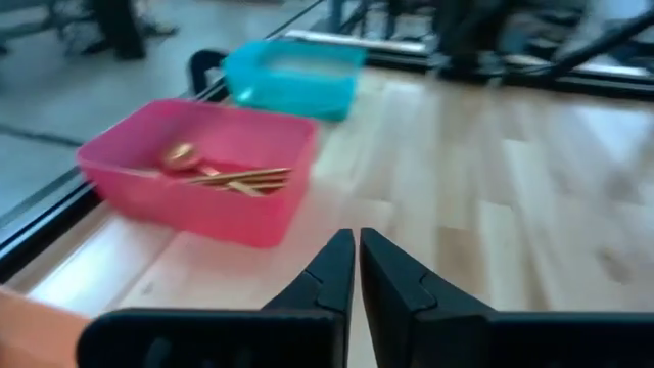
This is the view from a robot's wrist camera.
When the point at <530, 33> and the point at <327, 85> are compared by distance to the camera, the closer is the point at <530, 33>.
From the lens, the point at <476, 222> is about thirteen inches away.
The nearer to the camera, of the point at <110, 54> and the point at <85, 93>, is the point at <85, 93>.
